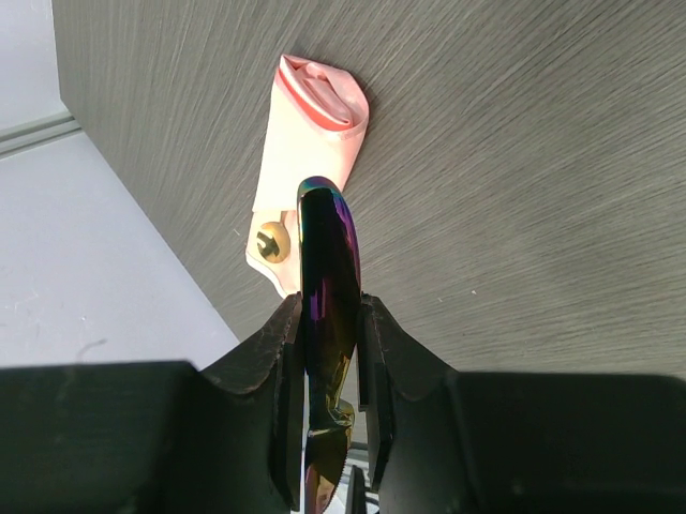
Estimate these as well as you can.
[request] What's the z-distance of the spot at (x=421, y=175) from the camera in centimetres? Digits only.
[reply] 28.1
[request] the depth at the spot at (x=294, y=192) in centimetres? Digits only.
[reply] 35.1
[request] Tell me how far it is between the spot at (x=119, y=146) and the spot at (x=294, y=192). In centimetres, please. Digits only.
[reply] 40.3
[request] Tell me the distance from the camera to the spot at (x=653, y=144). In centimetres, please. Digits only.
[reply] 18.7
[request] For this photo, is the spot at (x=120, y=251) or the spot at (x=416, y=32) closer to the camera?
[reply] spot at (x=416, y=32)
